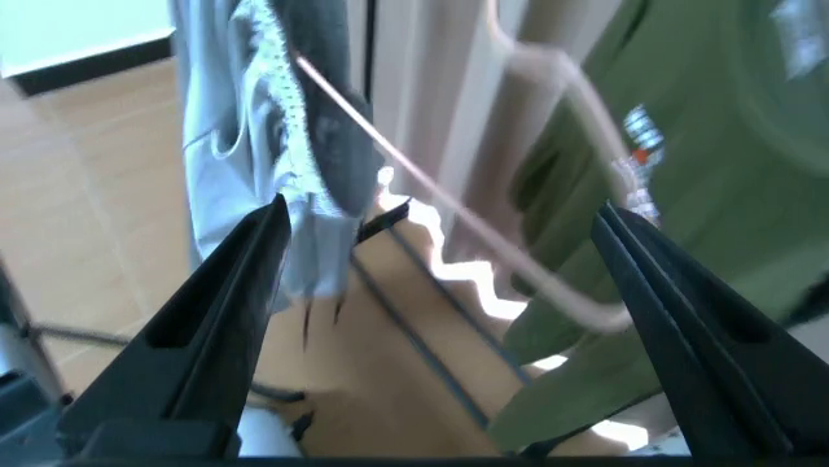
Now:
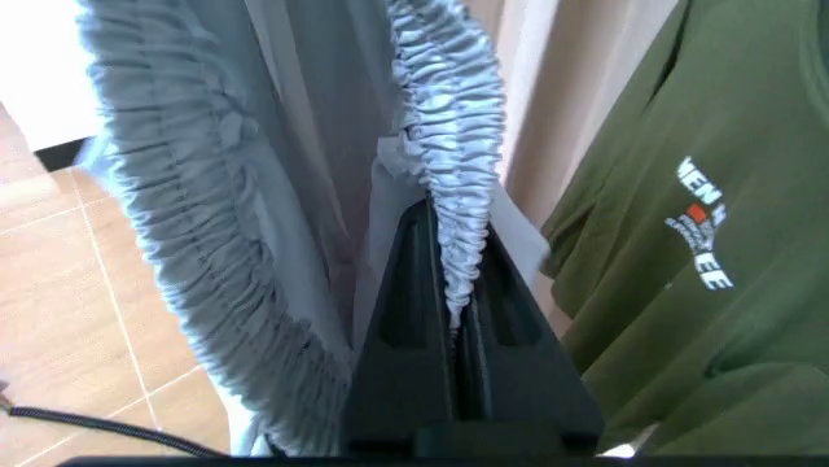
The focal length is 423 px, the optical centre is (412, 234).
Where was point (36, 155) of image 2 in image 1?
[12, 81]
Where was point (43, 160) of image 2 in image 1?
[21, 86]
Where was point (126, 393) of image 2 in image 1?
[128, 314]
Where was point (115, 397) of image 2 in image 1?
[120, 317]
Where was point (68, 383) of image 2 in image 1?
[71, 306]
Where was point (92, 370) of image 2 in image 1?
[93, 294]
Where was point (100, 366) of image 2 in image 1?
[100, 291]
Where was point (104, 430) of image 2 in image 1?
[111, 347]
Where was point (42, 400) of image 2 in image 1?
[48, 320]
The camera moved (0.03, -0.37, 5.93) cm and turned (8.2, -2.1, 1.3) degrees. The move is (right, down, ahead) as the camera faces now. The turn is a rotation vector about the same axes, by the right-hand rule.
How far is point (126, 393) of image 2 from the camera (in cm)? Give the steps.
In image 1: (128, 314)
Lens distortion: small
Corrected for the turn = (128, 314) rotated by (-8.2, 2.1, -1.3) degrees = (142, 383)
Parallax in x = 142 - 126 = 16 px
Pixels from centre = 142 - 412 = -270 px
Depth = (focal length × move right - pixels from centre × move ahead) / parallax = (423 × 0.03 - (-270) × 5.93) / 16 = (12.69 - (-1601.1)) / 16 = 1613.79 / 16 = 100.9 cm
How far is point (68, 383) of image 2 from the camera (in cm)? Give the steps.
In image 1: (71, 306)
Lens distortion: small
Corrected for the turn = (71, 306) rotated by (-8.2, 2.1, -1.3) degrees = (87, 375)
Parallax in x = 87 - 68 = 19 px
Pixels from centre = 87 - 412 = -325 px
Depth = (focal length × move right - pixels from centre × move ahead) / parallax = (423 × 0.03 - (-325) × 5.93) / 19 = (12.69 - (-1927.25)) / 19 = 1939.94 / 19 = 102.1 cm
